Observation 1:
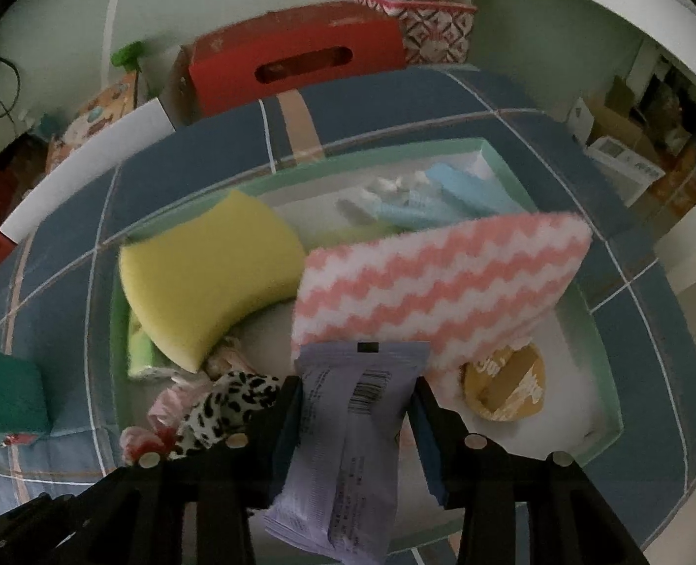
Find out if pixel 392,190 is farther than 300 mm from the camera No.
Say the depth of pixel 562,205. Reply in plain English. Measured from the camera, pixel 562,205 is 203 mm away.
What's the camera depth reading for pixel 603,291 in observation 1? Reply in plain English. The camera is separated from pixel 603,291 in observation 1 by 168 mm.
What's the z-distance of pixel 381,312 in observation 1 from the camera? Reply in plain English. From where the picture was taken, pixel 381,312 in observation 1 is about 127 mm away.
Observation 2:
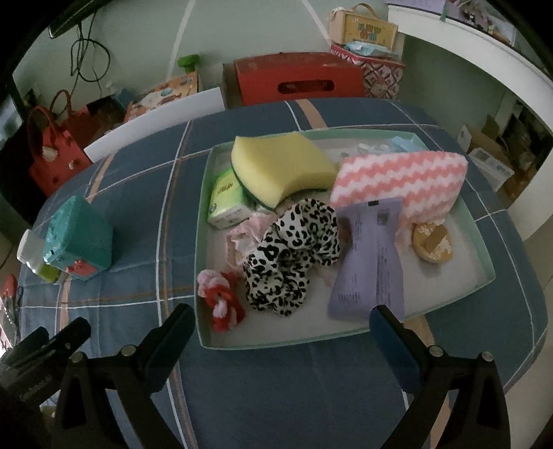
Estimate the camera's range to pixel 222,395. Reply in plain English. The distance from the camera to pixel 222,395 is 141 mm.
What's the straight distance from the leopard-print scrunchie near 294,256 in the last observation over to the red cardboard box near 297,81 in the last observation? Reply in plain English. The red cardboard box near 297,81 in the last observation lies at a distance from the leopard-print scrunchie near 294,256 in the last observation of about 484 mm.
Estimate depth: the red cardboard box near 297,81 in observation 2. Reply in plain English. The estimated depth of the red cardboard box near 297,81 in observation 2 from the camera is 413 mm.
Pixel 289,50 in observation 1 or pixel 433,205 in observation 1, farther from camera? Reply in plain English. Of pixel 289,50 in observation 1 and pixel 433,205 in observation 1, the more distant from the viewpoint is pixel 289,50 in observation 1.
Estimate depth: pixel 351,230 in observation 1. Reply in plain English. Looking through the camera, pixel 351,230 in observation 1 is about 204 mm away.
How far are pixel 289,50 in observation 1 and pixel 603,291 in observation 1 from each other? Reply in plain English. The 3D distance between pixel 289,50 in observation 1 and pixel 603,291 in observation 1 comes to 479 mm.
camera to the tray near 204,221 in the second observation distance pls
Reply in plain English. The depth of the tray near 204,221 in the second observation is 198 mm.
